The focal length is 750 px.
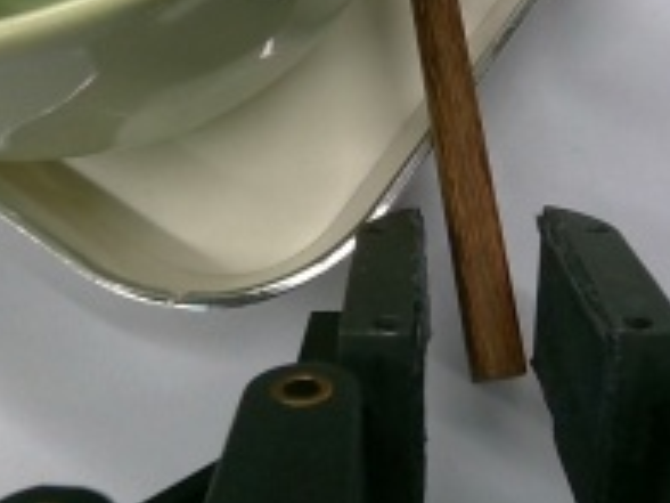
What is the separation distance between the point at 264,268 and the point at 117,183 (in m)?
0.029

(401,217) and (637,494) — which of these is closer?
(637,494)

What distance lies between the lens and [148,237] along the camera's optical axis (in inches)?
4.90

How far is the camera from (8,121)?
3.18 inches

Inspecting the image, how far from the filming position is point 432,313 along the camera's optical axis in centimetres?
12.2

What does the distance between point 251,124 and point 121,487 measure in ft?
0.202

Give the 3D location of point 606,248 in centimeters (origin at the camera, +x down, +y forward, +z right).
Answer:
(0.0, 8.4, 3.2)

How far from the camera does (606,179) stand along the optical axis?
0.419 feet

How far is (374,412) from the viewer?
0.073m

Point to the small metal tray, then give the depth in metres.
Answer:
(350, 200), 0.126 metres

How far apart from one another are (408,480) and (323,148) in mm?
69

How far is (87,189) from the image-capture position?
0.416ft

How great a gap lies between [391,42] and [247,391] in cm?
8.4

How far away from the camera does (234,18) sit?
0.075 m

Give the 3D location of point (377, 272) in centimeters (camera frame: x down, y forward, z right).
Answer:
(0.2, 8.3, 0.5)

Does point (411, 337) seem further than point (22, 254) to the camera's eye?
No

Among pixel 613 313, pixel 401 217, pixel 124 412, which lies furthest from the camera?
pixel 124 412

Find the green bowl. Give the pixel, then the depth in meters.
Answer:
(121, 39), 0.068 meters

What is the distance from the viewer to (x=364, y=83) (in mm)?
132
